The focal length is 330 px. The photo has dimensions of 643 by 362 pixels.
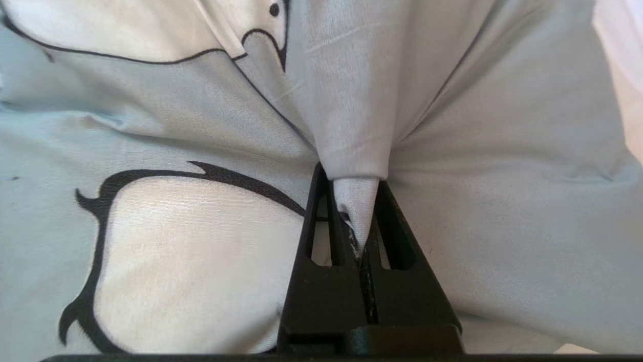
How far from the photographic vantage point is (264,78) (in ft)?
0.52

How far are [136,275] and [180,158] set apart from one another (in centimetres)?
5.4

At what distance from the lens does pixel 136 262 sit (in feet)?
0.46

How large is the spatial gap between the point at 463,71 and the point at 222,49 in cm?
12.2

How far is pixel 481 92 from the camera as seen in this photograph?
17.1 centimetres

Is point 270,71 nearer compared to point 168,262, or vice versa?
point 168,262

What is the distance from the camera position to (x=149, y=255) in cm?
14.0

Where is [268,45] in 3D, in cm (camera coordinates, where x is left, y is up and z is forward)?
(2.6, 6.5, 15.8)

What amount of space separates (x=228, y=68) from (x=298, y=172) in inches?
2.38

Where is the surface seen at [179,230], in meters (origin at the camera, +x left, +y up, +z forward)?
(0.062, -0.022, 0.143)

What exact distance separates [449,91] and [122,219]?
6.60 inches

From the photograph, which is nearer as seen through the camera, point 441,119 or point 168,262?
point 168,262

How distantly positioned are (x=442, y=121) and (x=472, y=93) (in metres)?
0.02

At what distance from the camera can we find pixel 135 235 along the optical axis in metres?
0.14

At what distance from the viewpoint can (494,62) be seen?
17.4 centimetres

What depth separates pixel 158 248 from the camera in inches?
5.55

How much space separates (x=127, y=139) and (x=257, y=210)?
0.07 meters

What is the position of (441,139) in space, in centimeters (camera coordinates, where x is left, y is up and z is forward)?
(-5.9, 2.1, 16.3)

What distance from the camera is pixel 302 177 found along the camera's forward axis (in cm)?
15.2

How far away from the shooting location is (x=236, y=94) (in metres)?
0.16
